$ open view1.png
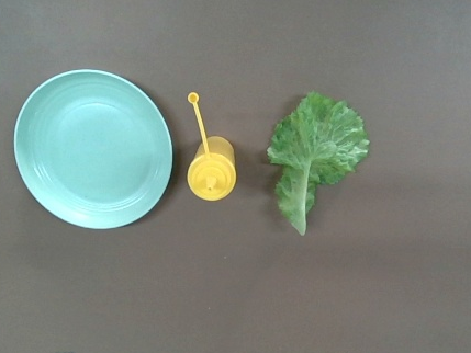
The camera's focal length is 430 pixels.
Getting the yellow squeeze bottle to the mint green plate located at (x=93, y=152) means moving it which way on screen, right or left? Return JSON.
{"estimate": "left"}
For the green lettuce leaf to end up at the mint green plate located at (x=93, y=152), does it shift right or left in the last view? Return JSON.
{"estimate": "left"}
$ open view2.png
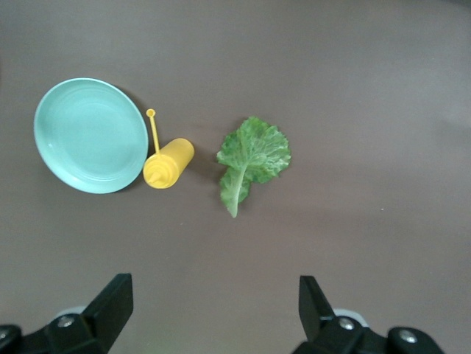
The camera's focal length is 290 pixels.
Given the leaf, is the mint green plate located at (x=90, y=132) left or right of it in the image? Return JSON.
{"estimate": "left"}
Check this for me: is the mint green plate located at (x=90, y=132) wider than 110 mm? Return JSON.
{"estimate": true}
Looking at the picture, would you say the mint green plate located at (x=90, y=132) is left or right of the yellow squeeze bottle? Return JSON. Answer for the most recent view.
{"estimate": "left"}
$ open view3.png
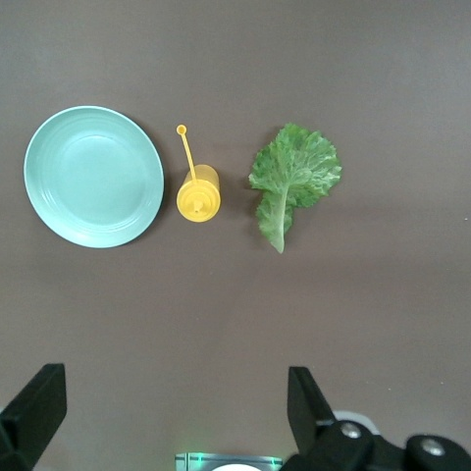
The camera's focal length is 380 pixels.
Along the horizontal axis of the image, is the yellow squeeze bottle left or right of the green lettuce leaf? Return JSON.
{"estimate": "left"}
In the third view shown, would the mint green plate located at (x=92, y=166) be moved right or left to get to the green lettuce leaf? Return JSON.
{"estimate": "right"}
